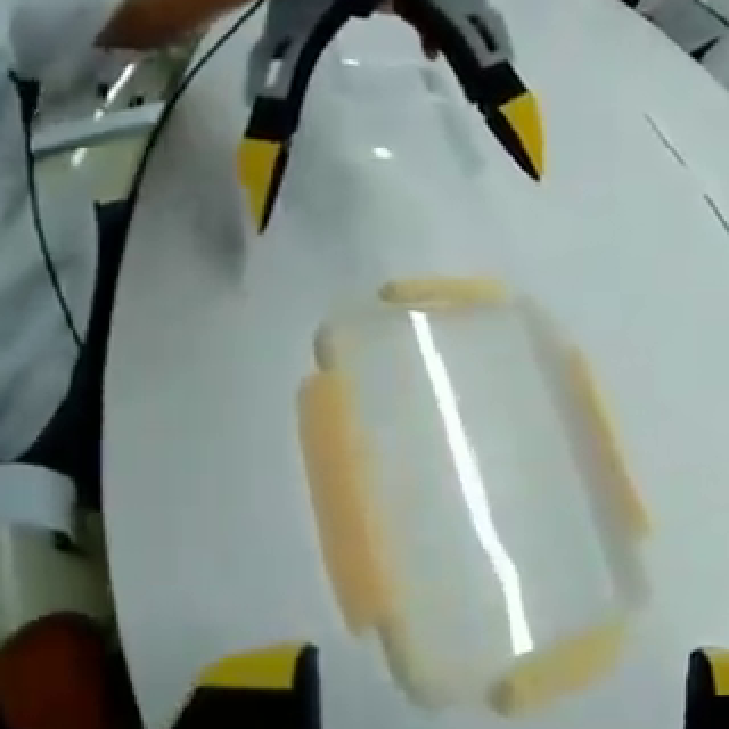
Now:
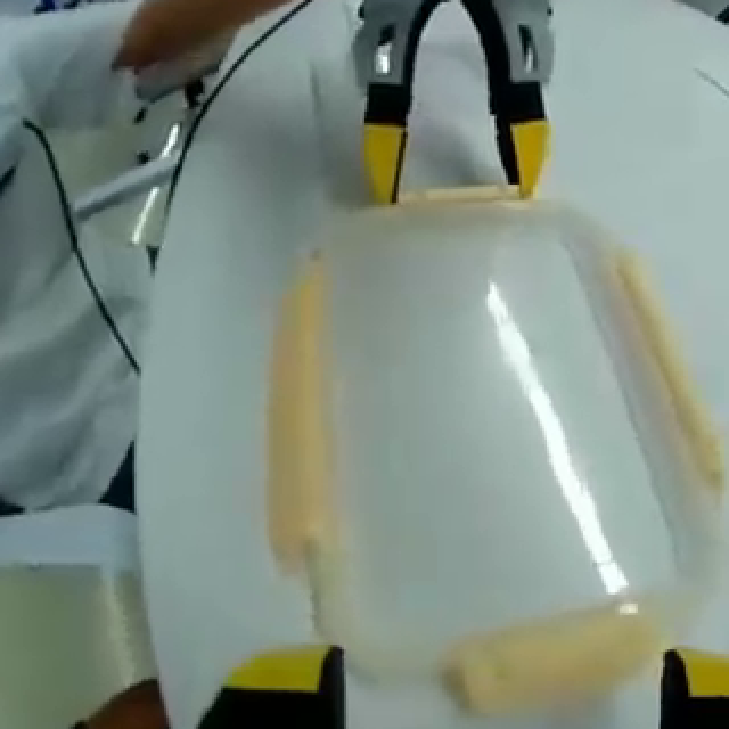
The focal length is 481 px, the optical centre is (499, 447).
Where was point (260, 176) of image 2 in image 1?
[221, 189]
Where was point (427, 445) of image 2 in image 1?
[337, 473]
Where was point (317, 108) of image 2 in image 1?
hidden
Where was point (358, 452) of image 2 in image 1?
[285, 473]
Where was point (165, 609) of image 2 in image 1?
[126, 585]
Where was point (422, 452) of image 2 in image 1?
[333, 478]
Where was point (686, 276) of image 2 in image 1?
[571, 344]
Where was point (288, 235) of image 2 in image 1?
[240, 261]
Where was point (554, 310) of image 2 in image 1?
[451, 368]
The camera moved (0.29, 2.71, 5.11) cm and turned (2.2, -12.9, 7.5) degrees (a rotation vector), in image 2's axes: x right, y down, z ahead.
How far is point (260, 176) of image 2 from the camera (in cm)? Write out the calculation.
In image 1: (221, 189)
Lens distortion: too large to triangulate
Estimated depth ≈ 22.6 cm
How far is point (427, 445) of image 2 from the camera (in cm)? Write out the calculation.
In image 1: (337, 473)
Lens distortion: small
Without the rotation = (337, 473) rotated by (-2.2, 12.9, -7.5) degrees = (456, 503)
Disparity in y = 503 - 445 = 58 px
Pixels from centre = 503 - 447 = 56 px
Depth = (focal length × move down - pixels from centre × move ahead) / disparity = (481 × 2.71 - 56 × 5.11) / 58 = (1303.51 - 286.16) / 58 = 1017.35 / 58 = 17.5 cm
